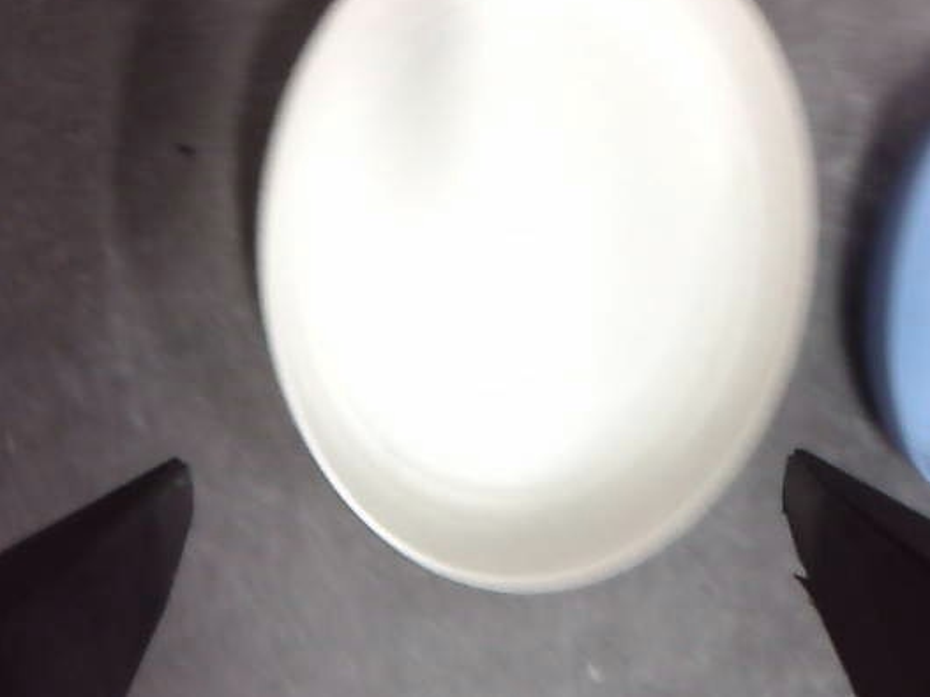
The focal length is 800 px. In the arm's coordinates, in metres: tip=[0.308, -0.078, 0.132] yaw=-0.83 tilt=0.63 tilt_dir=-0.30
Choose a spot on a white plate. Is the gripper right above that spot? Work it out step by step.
White plate: pixel (539, 221)
Going straight down, the gripper lands at: (299, 385)
Error right in the image ≈ 0.086 m
Error up in the image ≈ 0.042 m
Image right, in the arm's axes = (cos(yaw), sin(yaw)) = (cos(-0.83), sin(-0.83)) = (0.675, -0.738)
Image up, in the arm's axes = (-sin(yaw), cos(yaw)) = (0.738, 0.675)
Move = error right × image right + error up × image up = 0.086 × (0.675, -0.738) + 0.042 × (0.738, 0.675) = (0.089, -0.035) m
Target = tip + move = (0.308, -0.078) + (0.089, -0.035) = (0.397, -0.113) m
Length of the move = √(0.089² + (-0.035)²) = 0.096 m
Lined up (within 0.02 m)? 0.096 ≥ 0.02, so no
